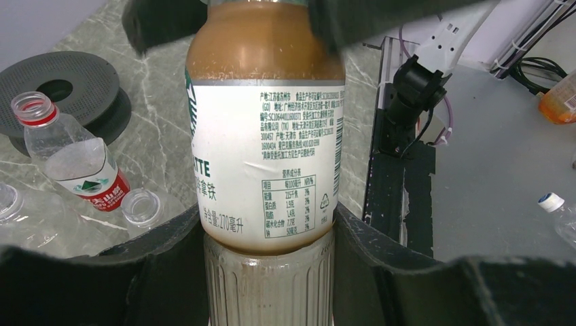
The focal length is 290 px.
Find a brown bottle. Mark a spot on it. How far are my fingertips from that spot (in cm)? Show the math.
Where the fingertips would meet: pixel (275, 199), depth ≈ 14.9 cm
Brown bottle: pixel (265, 78), depth ≈ 7.3 cm
Forward = object depth - fingertip depth = 7.3 - 14.9 = -7.6 cm
Right of the fingertips ≈ 0.1 cm
Down from the fingertips ≈ -3.9 cm
Distance = √(forward² + right² + down²) = √((-7.6)² + 0.1² + (-3.9)²) = 8.5 cm
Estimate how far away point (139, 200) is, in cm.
25.3
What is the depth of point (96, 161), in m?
0.35
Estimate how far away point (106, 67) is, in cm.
52.1
